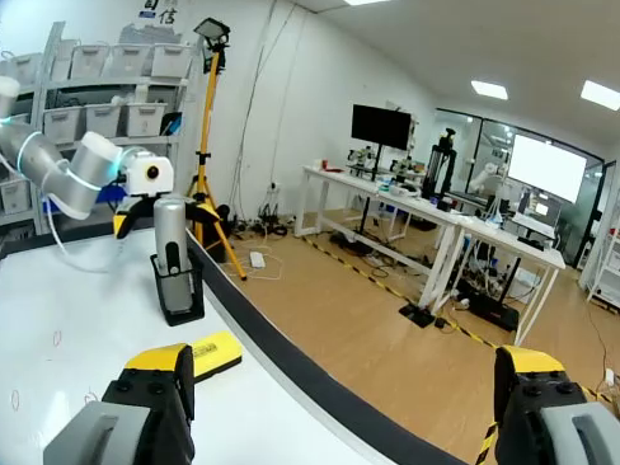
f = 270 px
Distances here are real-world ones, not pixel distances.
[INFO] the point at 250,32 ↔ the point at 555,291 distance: 16 feet
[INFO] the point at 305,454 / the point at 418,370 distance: 4 feet
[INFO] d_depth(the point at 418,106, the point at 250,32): 8 feet
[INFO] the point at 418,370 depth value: 4 feet
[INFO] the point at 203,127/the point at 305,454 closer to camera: the point at 305,454
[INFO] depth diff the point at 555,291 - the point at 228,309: 6 feet
